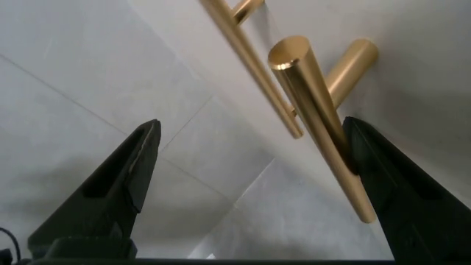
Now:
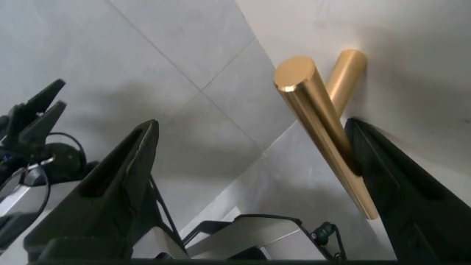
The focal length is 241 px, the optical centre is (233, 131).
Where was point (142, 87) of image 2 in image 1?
[89, 159]
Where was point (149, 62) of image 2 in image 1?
[95, 135]
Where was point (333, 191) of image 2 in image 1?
[306, 246]
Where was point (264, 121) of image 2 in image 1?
[230, 174]
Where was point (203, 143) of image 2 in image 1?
[166, 205]
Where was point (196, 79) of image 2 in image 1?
hidden
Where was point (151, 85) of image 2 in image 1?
[100, 156]
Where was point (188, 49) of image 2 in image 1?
[137, 117]
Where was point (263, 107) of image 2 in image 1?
[226, 162]
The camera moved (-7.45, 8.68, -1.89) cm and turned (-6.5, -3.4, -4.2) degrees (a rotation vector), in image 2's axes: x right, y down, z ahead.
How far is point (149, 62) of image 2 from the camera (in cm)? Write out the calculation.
Same point in image 1: (95, 135)
Lens distortion: small
Without the rotation = (95, 135) rotated by (6.5, 3.4, 4.2) degrees = (114, 99)
Parallax in y = 99 - 62 = 37 px
Pixels from centre = 99 - 131 = -32 px
Depth = (focal length * move down - pixels from centre * move ahead) / parallax = (241 * 8.68 - (-32) * (-1.89)) / 37 = (2091.88 - 60.48) / 37 = 2031.4 / 37 = 54.9 cm
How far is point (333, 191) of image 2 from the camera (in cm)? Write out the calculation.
Same point in image 1: (306, 246)
Lens distortion: small
Without the rotation = (306, 246) rotated by (6.5, 3.4, 4.2) degrees = (311, 221)
Parallax in y = 221 - 191 = 30 px
Pixels from centre = 221 - 131 = 90 px
Depth = (focal length * move down - pixels from centre * move ahead) / parallax = (241 * 8.68 - 90 * (-1.89)) / 30 = (2091.88 - (-170.1)) / 30 = 2261.98 / 30 = 75.4 cm
